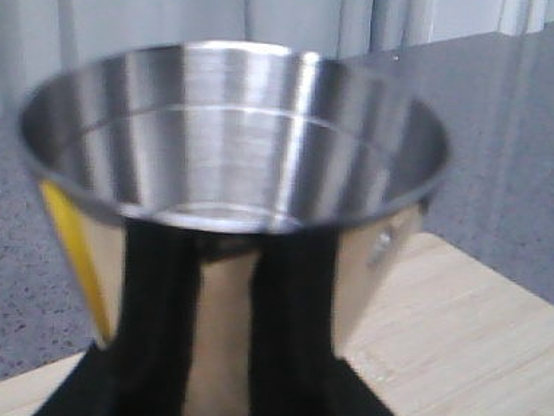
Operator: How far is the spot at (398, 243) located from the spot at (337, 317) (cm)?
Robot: 1.0 cm
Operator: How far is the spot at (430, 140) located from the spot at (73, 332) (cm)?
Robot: 28.6 cm
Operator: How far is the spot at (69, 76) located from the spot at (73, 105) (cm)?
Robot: 0.4 cm
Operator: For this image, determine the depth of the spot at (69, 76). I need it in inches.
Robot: 3.5 in
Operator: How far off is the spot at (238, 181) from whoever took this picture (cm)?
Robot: 10.3 cm
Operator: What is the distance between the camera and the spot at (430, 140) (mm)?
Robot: 81 mm
